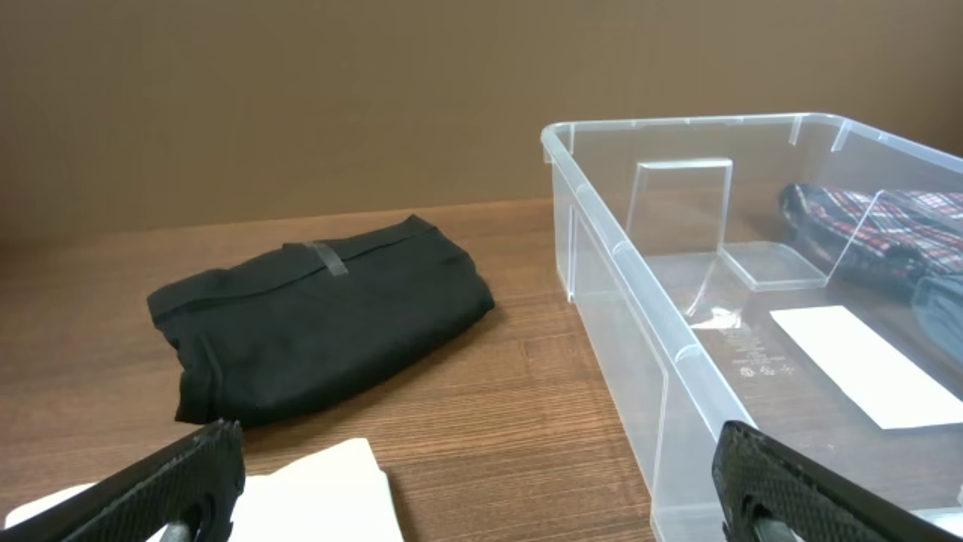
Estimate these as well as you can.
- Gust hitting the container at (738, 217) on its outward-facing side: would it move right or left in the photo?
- Left
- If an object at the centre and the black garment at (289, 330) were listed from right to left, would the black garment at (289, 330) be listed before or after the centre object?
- After
